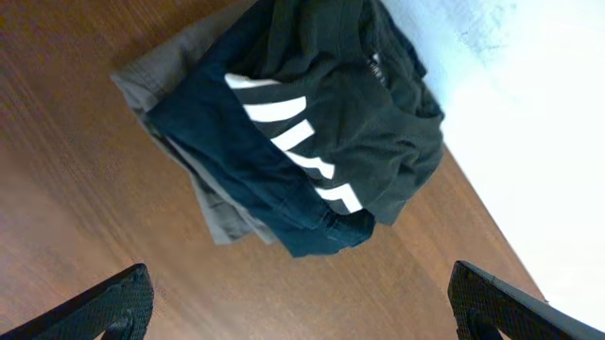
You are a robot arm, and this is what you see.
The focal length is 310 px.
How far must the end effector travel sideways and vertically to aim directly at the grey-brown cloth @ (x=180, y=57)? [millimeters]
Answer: left by 124 millimeters and up by 40 millimeters
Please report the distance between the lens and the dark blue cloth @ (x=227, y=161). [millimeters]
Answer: about 288 millimeters
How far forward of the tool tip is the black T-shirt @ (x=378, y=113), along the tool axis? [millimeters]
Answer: about 201 millimeters
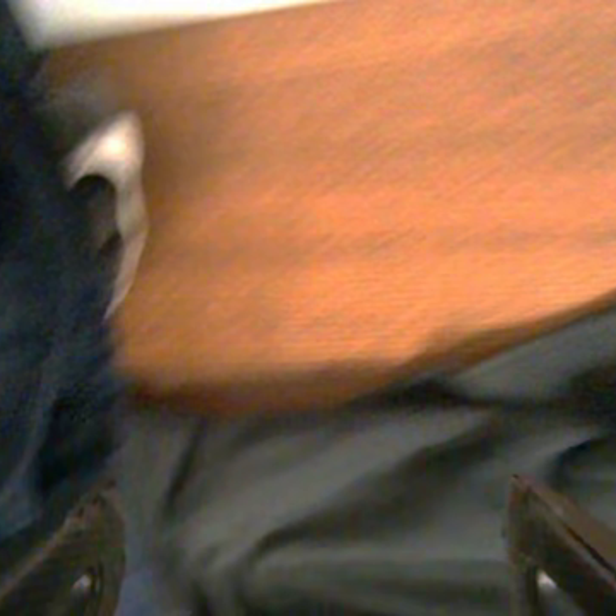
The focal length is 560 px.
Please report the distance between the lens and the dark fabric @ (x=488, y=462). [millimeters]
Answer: about 206 millimeters
